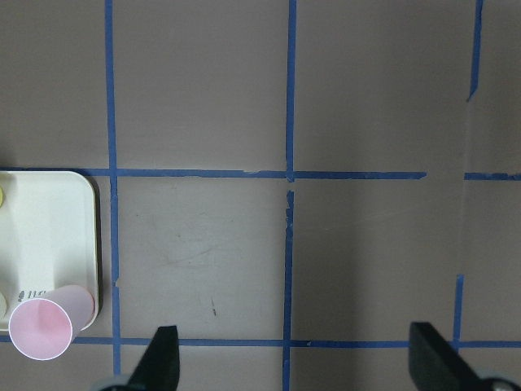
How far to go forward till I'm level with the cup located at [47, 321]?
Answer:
approx. 0.304m
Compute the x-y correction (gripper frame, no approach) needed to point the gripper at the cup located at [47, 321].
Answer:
left: 0.289m; down: 0.137m
